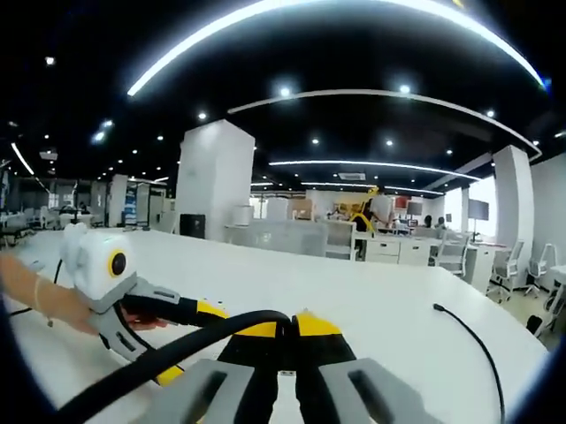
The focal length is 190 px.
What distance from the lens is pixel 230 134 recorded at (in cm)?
284.9

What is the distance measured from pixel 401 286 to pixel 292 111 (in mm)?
3372

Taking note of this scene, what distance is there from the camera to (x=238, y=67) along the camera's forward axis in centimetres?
178.6

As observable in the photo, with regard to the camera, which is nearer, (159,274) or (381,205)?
(159,274)

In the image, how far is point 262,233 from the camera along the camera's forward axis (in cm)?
101.3

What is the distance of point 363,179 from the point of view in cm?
505.8

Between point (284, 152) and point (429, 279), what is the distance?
487.7cm

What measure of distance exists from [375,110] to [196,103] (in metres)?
3.102

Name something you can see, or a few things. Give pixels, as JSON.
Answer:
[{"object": "black data cable", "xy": [177, 346]}]

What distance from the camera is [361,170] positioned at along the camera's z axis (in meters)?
4.934

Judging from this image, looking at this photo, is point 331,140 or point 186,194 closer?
point 186,194

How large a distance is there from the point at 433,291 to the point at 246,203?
3.391 metres

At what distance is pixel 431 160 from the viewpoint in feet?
11.987

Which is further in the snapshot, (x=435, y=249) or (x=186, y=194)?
(x=186, y=194)

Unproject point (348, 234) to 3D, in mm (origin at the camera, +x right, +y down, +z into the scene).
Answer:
(698, 108, 2002)

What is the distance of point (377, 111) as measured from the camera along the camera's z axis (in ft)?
8.229

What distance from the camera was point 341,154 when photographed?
4545 mm

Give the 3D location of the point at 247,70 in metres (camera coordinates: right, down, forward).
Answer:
(-0.519, -2.108, 1.853)
